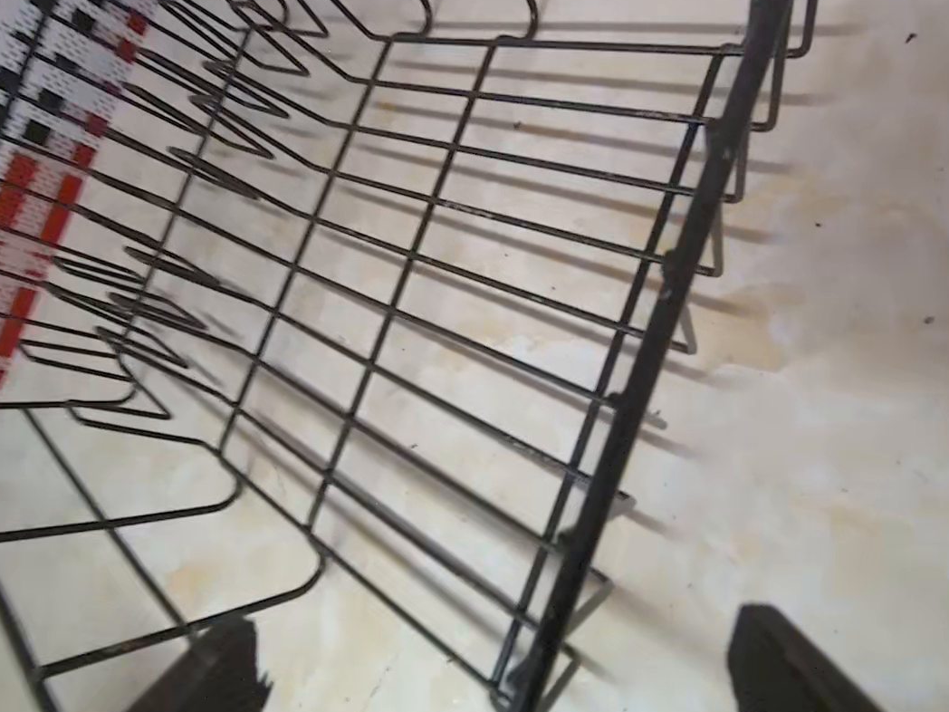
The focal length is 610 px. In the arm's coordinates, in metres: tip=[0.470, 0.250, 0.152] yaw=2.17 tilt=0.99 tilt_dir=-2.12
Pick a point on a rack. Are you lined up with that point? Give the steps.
Rack: at (323, 188)
Spot straight below the gripper: (704, 622)
Offset right in the picture ≈ -0.189 m
Offset up in the picture ≈ 0.215 m
Picture right, in the arm's axes = (cos(yaw), sin(yaw)) = (cos(2.17), sin(2.17)) = (-0.564, 0.826)
Picture up, in the arm's axes = (-sin(yaw), cos(yaw)) = (-0.826, -0.564)
Move = offset right × picture right + offset up × picture up = -0.189 × (-0.564, 0.826) + 0.215 × (-0.826, -0.564) = (-0.071, -0.277) m
New position = tip + move = (0.470, 0.250) + (-0.071, -0.277) = (0.399, -0.027) m
Distance to move = √((-0.071)² + (-0.277)²) = 0.286 m
Lined up (within 0.02 m)? 0.286 ≥ 0.02, so no
